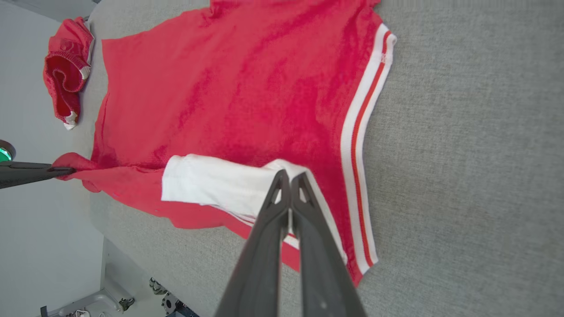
- How do the sleeve @ [220, 182] and the garment @ [246, 88] compare, which is closer to the camera?
A. the sleeve
B. the garment
- A.
- Depth difference? the spot at [191, 238] vs. the spot at [322, 108].
A. 8.0cm
B. 15.2cm
C. 4.2cm
- A.
- camera distance: the spot at [312, 123] less than the spot at [171, 302]?
A. No
B. Yes
- B.
- Need depth of the spot at [250, 133] from the camera.
A. 21.5cm
B. 93.4cm
C. 44.8cm
D. 194.8cm
- A.
- Find the distance between the spot at [89, 194] and the camera.
A. 20.3cm
B. 29.3cm
C. 42.1cm
- C.
